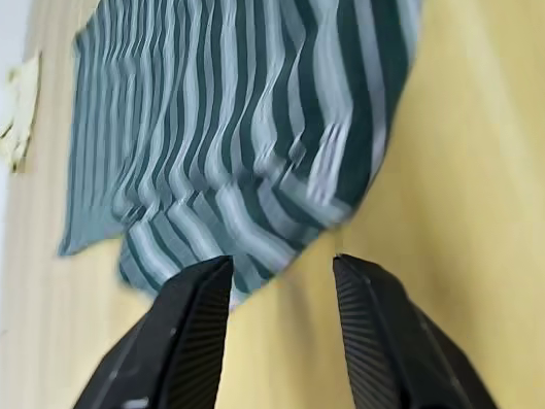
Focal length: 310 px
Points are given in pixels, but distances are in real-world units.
[INFO] point-to-point distance the point at [439, 340]–the point at [115, 57]: 37 cm
[INFO] relative depth the point at [135, 87] wrt the point at [78, 404]: 23 cm
[INFO] the point at [21, 127] distance from viewpoint: 59 cm
[INFO] the point at [21, 127] ↔ the point at [448, 288] distance: 73 cm
[INFO] foreground pick, the point at [439, 340] vs the point at [448, 288]: the point at [439, 340]
[INFO] measured depth of the point at [379, 238]: 12 cm
[INFO] the point at [115, 57] depth (from camera): 32 cm
